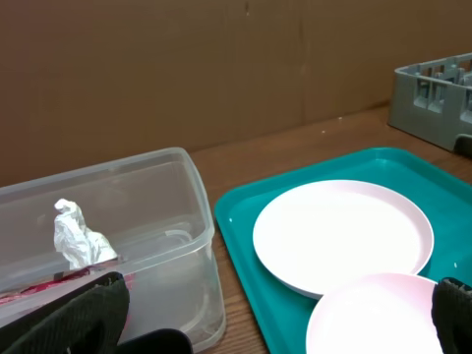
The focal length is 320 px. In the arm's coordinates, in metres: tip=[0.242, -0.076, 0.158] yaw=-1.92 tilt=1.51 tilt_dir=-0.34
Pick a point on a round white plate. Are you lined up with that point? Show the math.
Round white plate: at (341, 230)
Going straight down, the gripper lands: below the picture
Offset right in the picture ≈ 0.054 m
Offset up in the picture ≈ 0.219 m
Picture right, in the arm's axes = (cos(yaw), sin(yaw)) = (cos(-1.92), sin(-1.92)) = (-0.342, -0.940)
Picture up, in the arm's axes = (-sin(yaw), cos(yaw)) = (0.940, -0.342)
Move = offset right × picture right + offset up × picture up = 0.054 × (-0.342, -0.940) + 0.219 × (0.940, -0.342) = (0.187, -0.126) m
Goal = tip + move = (0.242, -0.076) + (0.187, -0.126) = (0.429, -0.202) m
Distance to move = √(0.187² + (-0.126)²) = 0.225 m
Lined up (within 0.02 m)? 0.225 ≥ 0.02, so no
